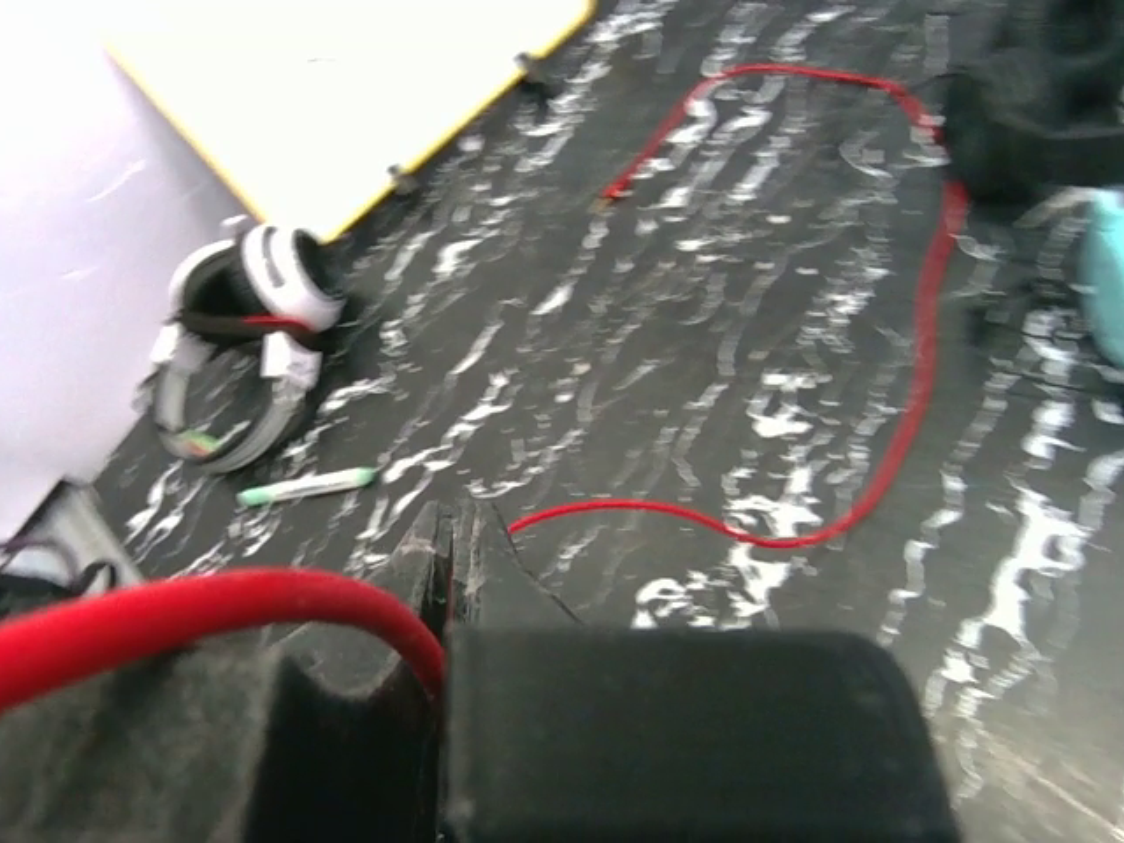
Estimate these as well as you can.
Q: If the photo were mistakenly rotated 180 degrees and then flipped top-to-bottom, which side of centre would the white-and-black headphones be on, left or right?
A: right
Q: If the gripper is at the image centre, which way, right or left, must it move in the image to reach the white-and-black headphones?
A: left
